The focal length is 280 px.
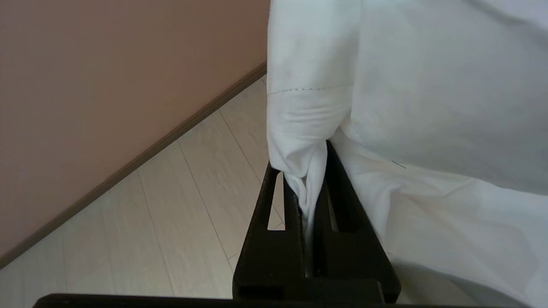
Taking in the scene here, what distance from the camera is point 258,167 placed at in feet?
3.002

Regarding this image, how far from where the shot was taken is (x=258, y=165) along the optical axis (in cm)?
91.8

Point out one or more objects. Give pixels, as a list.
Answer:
- floor (180, 223)
- duvet (406, 86)
- wall (107, 86)
